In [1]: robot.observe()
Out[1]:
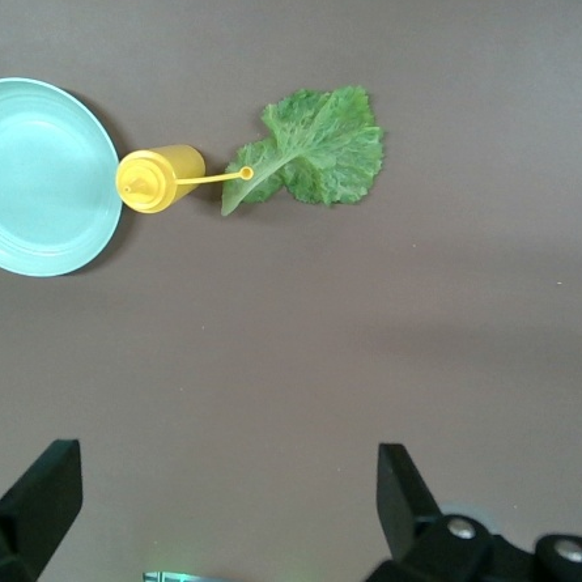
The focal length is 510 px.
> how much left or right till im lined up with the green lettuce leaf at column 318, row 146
6.3 cm to the right
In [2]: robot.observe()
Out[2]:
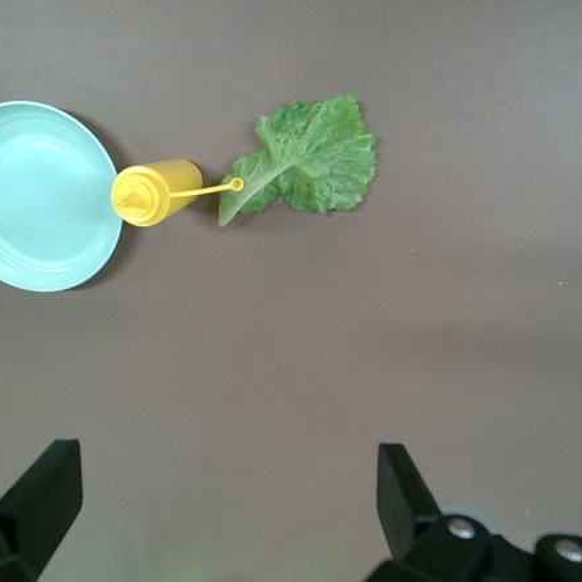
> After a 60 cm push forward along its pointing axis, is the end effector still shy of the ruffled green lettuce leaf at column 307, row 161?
no
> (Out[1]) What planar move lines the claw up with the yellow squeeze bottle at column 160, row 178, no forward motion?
6.6 cm to the left / 10.2 cm up
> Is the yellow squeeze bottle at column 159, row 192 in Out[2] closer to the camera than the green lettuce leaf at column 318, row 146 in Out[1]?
yes
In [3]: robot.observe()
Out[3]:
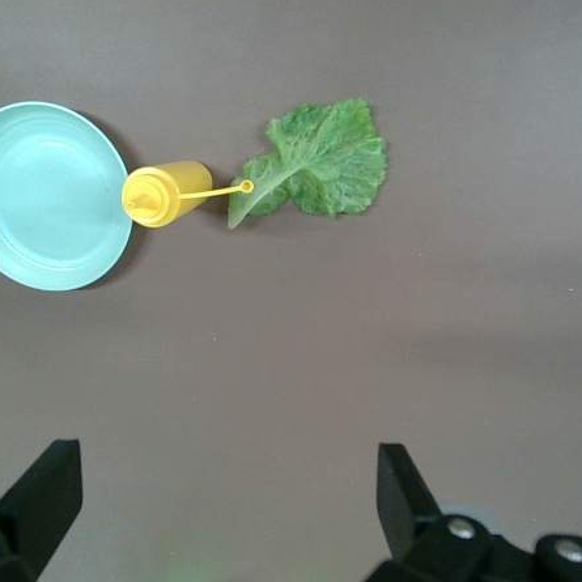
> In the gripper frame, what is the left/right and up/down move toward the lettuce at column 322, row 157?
6.7 cm to the right / 13.0 cm up
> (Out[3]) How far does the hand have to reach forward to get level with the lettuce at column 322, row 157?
about 34.4 cm
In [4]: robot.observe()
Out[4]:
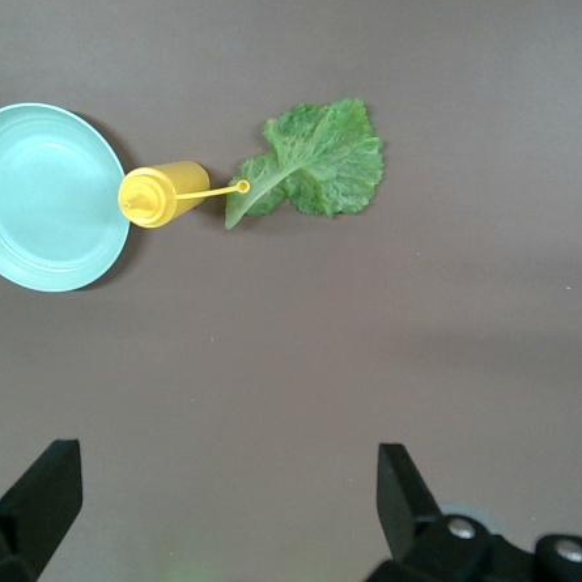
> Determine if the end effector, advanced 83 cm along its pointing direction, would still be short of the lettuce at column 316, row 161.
no
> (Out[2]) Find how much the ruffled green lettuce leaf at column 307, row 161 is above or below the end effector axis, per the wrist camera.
12.6 cm up
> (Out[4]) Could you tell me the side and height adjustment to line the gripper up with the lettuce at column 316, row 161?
6.2 cm to the right / 12.6 cm up
